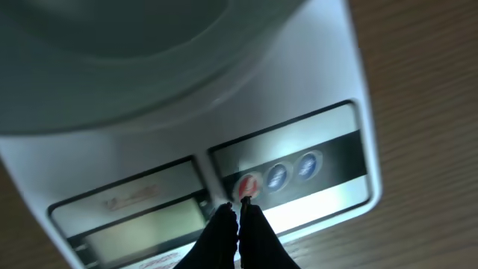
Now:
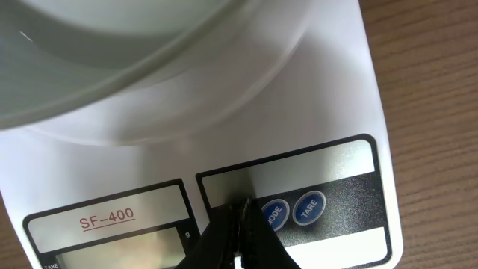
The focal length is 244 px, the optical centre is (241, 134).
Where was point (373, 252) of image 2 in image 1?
[358, 196]
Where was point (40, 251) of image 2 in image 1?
[68, 236]
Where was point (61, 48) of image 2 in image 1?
[63, 41]
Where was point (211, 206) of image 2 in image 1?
[223, 176]
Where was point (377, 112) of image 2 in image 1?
[357, 80]
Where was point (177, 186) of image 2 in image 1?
[190, 162]
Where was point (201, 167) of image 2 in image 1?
[211, 141]
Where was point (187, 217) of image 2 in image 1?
[202, 188]
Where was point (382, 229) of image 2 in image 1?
[364, 177]
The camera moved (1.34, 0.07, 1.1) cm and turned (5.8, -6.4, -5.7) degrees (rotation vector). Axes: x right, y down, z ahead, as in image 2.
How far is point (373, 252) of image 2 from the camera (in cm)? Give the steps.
In image 1: (358, 196)
Lens distortion: small
Corrected for the turn = (358, 196) rotated by (-5.8, 6.4, 5.7) degrees = (390, 242)
Shift in x = 390 - 373 = 17 px
Pixels from centre = 390 - 241 = 149 px
Depth = (focal length × move right - pixels from centre × move ahead) / shift = (244 × 1.34 - 149 × 1.1) / 17 = (326.96 - 163.9) / 17 = 163.06 / 17 = 9.6 cm
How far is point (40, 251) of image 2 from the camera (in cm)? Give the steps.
In image 1: (68, 236)
Lens distortion: small
Corrected for the turn = (68, 236) rotated by (-5.8, 6.4, 5.7) degrees = (90, 241)
Shift in x = 90 - 40 = 50 px
Pixels from centre = 90 - 241 = -151 px
Depth = (focal length × move right - pixels from centre × move ahead) / shift = (244 × 1.34 - (-151) × 1.1) / 50 = (326.96 - (-166.1)) / 50 = 493.06 / 50 = 9.9 cm
